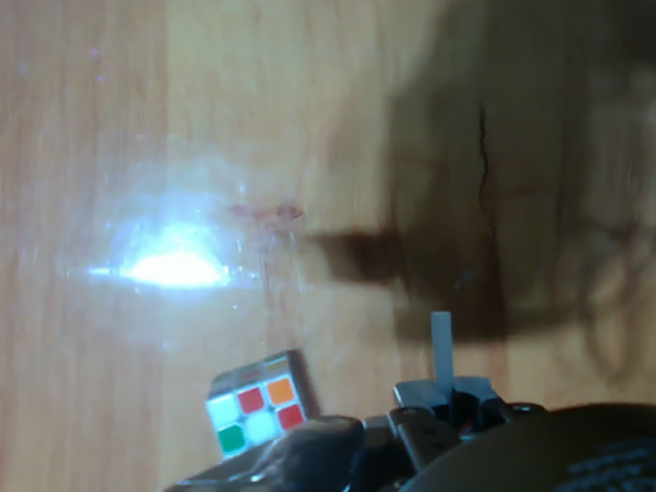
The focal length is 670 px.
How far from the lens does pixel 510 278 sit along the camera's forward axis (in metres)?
0.480

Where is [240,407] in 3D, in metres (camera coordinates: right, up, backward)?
(-0.054, -0.099, -0.412)

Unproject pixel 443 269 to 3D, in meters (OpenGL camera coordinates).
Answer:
(0.082, -0.017, -0.475)

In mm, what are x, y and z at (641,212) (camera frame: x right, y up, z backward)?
(227, 24, -486)

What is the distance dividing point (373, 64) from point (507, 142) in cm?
10.9

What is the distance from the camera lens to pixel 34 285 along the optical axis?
1.470ft

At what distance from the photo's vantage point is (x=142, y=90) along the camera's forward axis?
44.6cm

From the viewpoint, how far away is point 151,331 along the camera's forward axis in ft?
1.502

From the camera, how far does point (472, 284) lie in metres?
0.478

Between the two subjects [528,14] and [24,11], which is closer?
[24,11]

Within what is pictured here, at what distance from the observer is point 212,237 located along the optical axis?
1.500 ft

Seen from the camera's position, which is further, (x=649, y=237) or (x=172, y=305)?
(x=649, y=237)

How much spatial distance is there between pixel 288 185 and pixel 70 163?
14.5 cm

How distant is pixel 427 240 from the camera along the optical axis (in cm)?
47.2

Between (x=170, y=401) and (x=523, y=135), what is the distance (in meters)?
0.309

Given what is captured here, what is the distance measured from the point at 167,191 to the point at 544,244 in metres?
0.267

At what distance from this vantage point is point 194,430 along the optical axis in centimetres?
46.6

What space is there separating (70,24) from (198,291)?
0.194 m

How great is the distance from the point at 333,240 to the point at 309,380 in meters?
0.101

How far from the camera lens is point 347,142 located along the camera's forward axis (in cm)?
46.1

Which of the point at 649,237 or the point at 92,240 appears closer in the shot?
the point at 92,240
